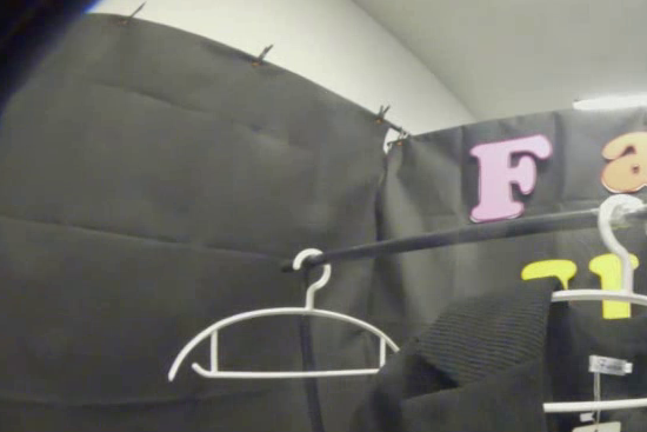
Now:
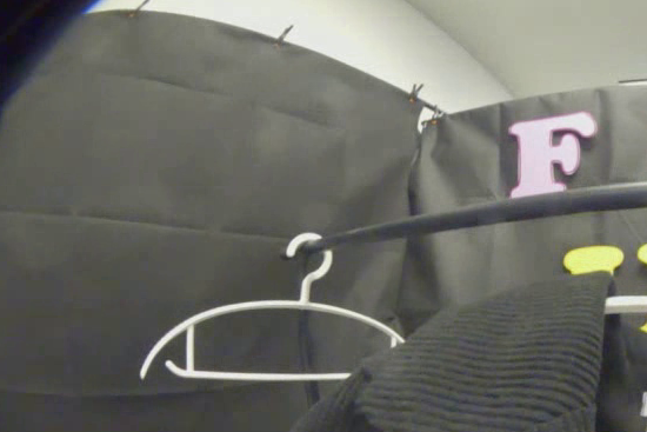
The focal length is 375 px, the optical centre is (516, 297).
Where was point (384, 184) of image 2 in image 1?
[353, 202]
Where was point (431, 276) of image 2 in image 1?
[398, 290]
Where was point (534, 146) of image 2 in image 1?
[494, 167]
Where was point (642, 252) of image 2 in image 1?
[593, 264]
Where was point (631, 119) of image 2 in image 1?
[583, 141]
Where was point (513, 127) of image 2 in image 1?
[474, 149]
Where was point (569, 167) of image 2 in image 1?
[526, 187]
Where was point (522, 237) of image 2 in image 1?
[484, 255]
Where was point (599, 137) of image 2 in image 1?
[553, 158]
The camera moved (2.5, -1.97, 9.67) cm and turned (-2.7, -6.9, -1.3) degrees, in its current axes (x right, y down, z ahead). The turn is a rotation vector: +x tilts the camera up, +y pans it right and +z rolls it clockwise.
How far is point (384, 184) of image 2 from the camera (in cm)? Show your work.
In image 1: (353, 202)
Lens distortion: too large to triangulate
Depth by eye: about 121.1 cm
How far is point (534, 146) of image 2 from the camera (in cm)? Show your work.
In image 1: (494, 167)
Lens distortion: too large to triangulate
Depth by eye: about 108.5 cm
